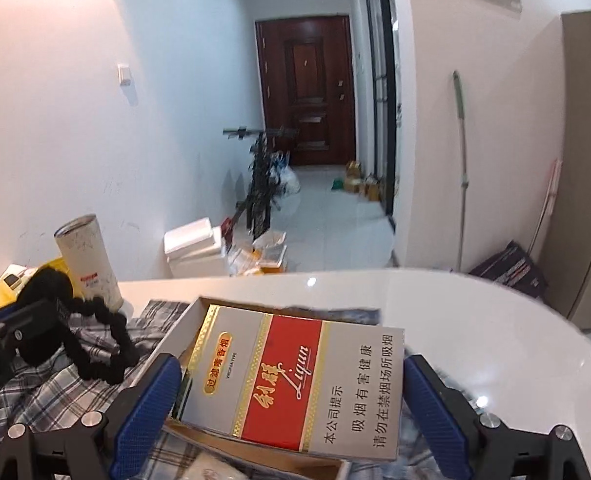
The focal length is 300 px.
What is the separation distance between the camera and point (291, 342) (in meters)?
0.111

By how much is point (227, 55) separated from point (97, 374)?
2.854 m

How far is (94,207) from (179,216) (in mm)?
701

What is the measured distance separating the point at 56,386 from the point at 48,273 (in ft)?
0.882

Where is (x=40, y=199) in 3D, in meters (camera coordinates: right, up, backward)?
(-0.772, 0.154, -0.664)

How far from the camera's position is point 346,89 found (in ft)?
11.666

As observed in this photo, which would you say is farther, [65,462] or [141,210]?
[141,210]

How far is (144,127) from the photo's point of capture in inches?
48.77

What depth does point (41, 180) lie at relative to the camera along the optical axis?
0.665m

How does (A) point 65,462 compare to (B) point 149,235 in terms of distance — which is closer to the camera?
(A) point 65,462

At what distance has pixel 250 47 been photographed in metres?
3.097

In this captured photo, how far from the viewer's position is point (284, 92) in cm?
364.1

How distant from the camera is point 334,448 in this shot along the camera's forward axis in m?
0.082

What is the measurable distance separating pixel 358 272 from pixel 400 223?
1301 mm

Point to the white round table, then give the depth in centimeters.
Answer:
[508, 349], 32.1 centimeters

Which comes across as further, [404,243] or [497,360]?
[404,243]

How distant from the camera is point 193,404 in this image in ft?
0.307

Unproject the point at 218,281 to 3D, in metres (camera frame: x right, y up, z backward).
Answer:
(-0.136, -0.073, -0.519)
